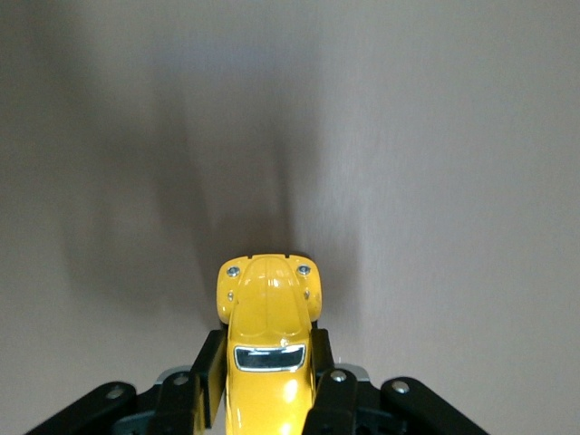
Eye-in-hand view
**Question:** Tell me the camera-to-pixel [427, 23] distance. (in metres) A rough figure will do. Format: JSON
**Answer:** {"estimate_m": 0.14}

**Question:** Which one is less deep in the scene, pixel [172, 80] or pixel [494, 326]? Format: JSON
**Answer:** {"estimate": "pixel [172, 80]"}

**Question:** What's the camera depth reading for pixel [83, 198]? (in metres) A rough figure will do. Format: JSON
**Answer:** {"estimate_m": 0.15}

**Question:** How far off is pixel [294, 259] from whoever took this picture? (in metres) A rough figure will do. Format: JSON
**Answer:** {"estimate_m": 0.15}

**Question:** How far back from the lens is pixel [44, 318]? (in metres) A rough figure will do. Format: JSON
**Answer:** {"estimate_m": 0.16}

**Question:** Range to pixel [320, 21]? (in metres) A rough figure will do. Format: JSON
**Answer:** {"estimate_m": 0.14}

